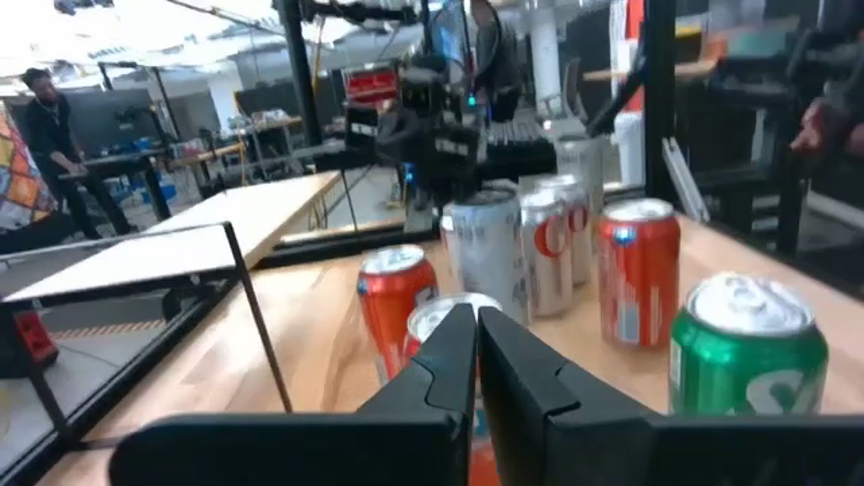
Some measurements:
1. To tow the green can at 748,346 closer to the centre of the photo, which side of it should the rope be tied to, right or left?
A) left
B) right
A
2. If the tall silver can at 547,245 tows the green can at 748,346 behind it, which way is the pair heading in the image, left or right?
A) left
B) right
A
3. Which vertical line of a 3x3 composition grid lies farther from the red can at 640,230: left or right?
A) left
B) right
A
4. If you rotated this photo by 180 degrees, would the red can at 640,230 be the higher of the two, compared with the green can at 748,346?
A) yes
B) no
B
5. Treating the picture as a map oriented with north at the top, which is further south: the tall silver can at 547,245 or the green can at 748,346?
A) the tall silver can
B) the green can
B
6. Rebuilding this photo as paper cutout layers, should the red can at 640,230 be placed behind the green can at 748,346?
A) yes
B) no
A
